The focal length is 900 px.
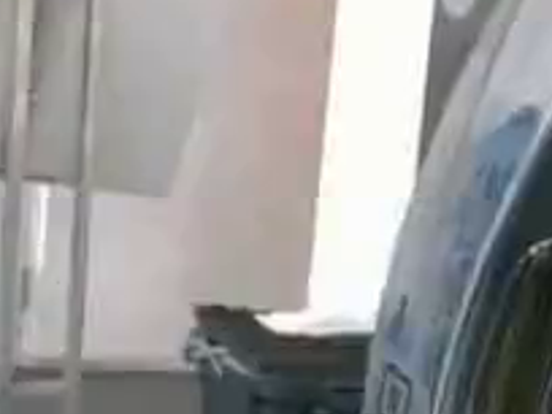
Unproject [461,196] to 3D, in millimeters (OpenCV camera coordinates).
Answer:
(62, -4, 298)

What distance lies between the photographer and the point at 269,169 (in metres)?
3.491

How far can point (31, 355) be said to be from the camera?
3.157 meters

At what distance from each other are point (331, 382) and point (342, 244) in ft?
1.678

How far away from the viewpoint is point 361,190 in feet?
6.502

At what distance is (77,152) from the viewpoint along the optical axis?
1518 mm

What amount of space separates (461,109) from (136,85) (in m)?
1.318

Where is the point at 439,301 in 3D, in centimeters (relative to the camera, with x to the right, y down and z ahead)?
(5.6, 3.2, 30.2)

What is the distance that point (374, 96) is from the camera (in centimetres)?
196.8

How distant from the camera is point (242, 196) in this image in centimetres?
346.2

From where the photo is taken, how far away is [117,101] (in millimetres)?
1572

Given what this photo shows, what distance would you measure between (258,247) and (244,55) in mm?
710

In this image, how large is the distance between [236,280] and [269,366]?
6.234ft

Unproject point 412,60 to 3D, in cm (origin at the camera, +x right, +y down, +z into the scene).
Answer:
(28.3, -29.4, 186.1)

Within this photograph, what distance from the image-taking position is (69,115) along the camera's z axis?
59.47 inches

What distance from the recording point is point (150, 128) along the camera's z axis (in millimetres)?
1633

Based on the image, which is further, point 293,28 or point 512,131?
point 293,28

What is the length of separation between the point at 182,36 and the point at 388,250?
1.986ft

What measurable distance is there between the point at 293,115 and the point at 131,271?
0.846m
